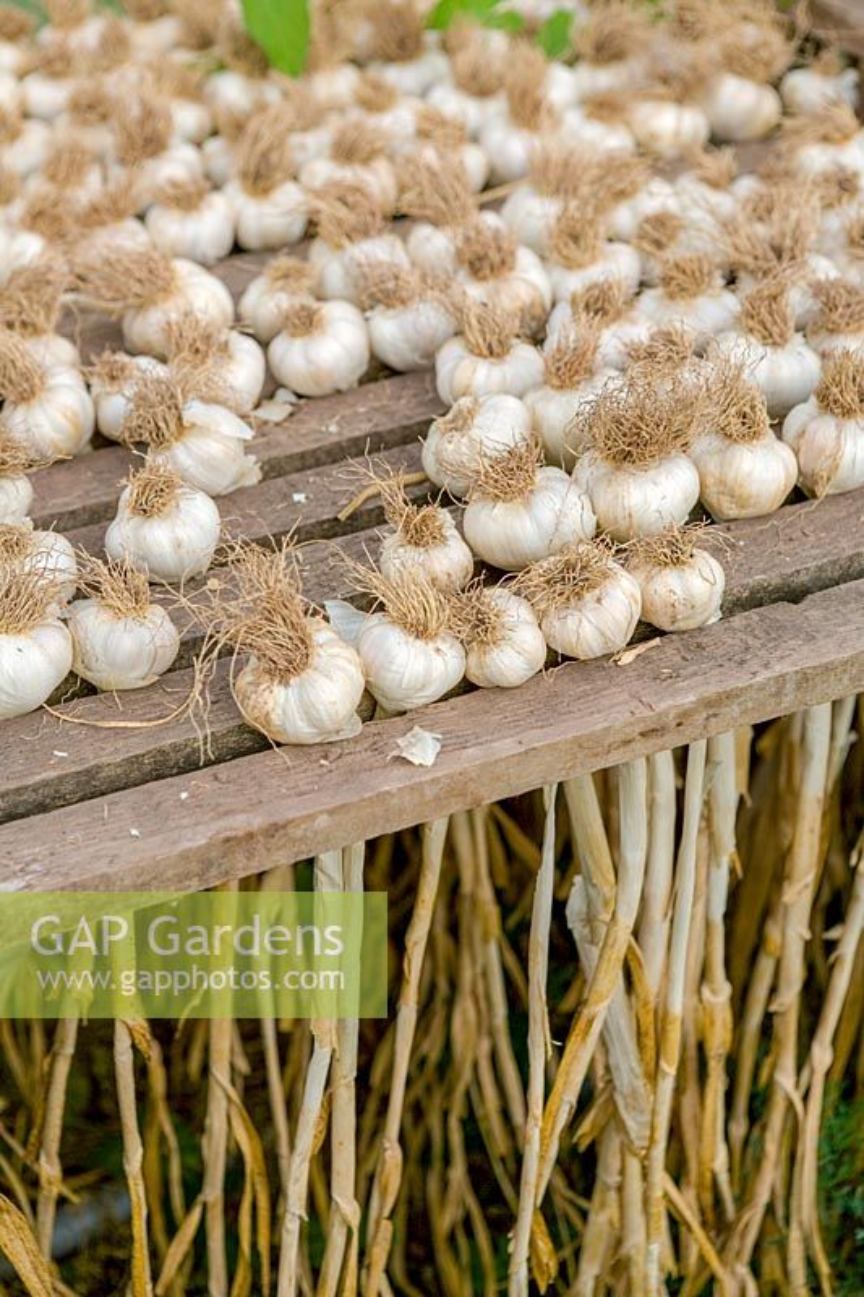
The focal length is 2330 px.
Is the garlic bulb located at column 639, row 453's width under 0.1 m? yes
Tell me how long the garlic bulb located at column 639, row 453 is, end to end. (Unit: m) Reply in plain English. Roughly 0.080 m.
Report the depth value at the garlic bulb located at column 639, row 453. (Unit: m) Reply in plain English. The camera is 1.071 m from the garlic bulb located at column 639, row 453.
